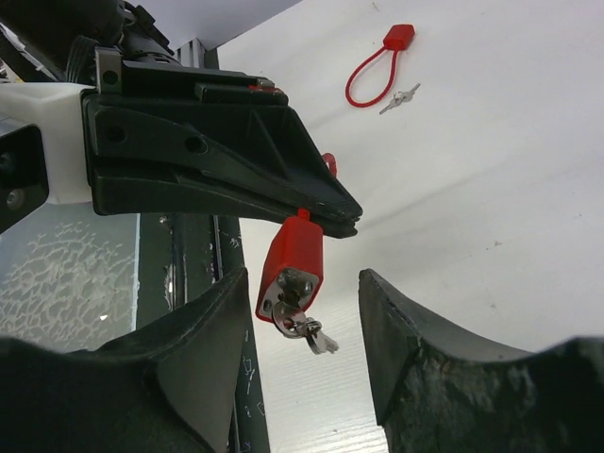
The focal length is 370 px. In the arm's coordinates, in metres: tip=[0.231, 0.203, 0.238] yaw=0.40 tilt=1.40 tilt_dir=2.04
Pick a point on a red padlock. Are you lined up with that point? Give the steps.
Red padlock: at (294, 259)
Spot straight below the gripper: (303, 276)
Error right in the image: about -0.001 m
Error up in the image: about 0.006 m
Image right, in the arm's axes = (cos(yaw), sin(yaw)) = (cos(0.40), sin(0.40)) = (0.921, 0.389)
Image up, in the arm's axes = (-sin(yaw), cos(yaw)) = (-0.389, 0.921)
Move = error right * image right + error up * image up = -0.001 * (0.921, 0.389) + 0.006 * (-0.389, 0.921) = (-0.003, 0.005) m
New position = tip + move = (0.231, 0.203) + (-0.003, 0.005) = (0.228, 0.208) m
Distance to move = sqrt((-0.003)^2 + 0.005^2) = 0.006 m
Lined up (within 0.02 m)? 0.006 < 0.02, so yes
